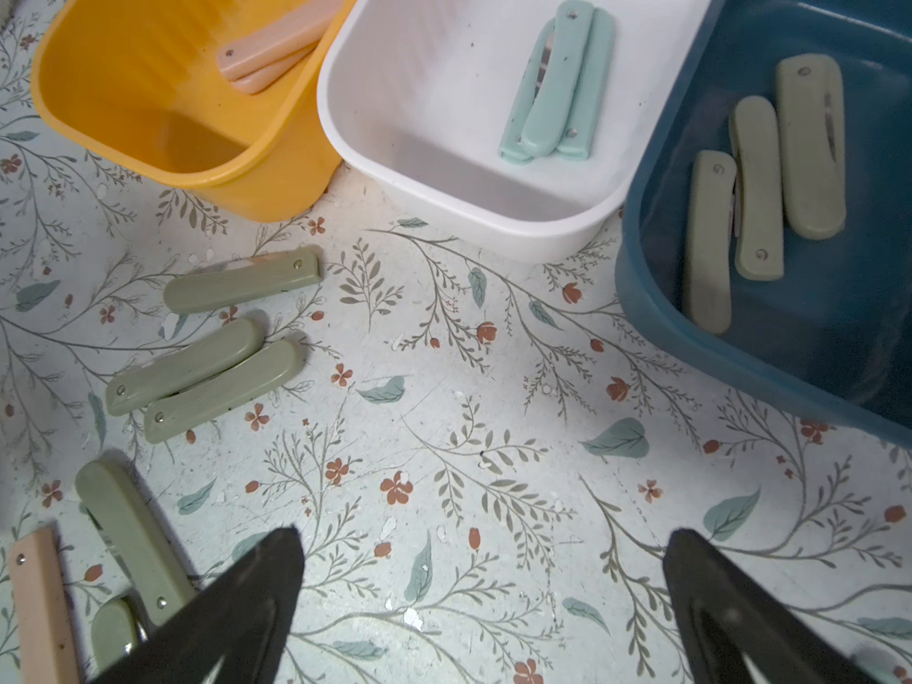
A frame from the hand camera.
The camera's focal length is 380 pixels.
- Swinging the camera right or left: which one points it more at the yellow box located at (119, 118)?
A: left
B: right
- A
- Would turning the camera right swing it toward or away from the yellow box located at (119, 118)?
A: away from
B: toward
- A
